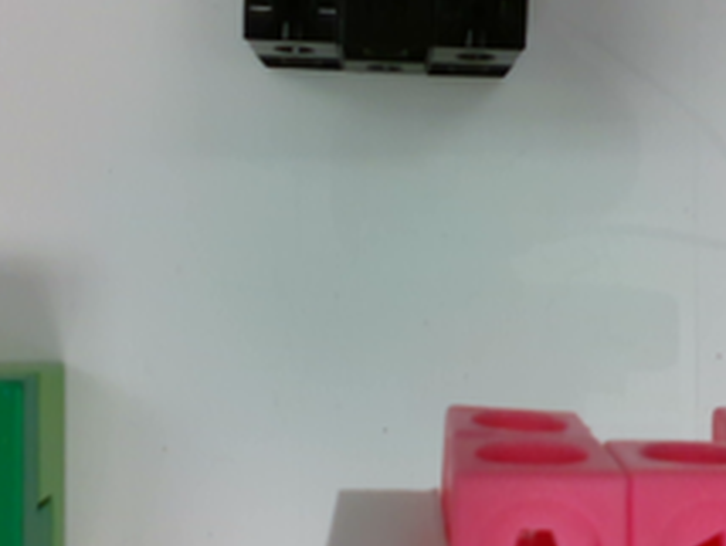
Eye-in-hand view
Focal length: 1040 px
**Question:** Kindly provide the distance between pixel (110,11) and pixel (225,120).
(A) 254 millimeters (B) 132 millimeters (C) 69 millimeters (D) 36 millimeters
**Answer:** (D) 36 millimeters

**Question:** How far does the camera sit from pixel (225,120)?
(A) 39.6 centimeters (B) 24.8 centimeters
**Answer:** (B) 24.8 centimeters

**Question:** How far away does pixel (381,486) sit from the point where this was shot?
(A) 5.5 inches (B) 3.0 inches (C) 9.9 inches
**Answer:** (C) 9.9 inches

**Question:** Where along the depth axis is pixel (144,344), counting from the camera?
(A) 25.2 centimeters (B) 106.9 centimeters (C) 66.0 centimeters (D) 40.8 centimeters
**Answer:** (A) 25.2 centimeters

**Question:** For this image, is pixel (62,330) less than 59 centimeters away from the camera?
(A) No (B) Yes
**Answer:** (B) Yes

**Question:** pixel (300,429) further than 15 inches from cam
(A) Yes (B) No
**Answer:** (B) No

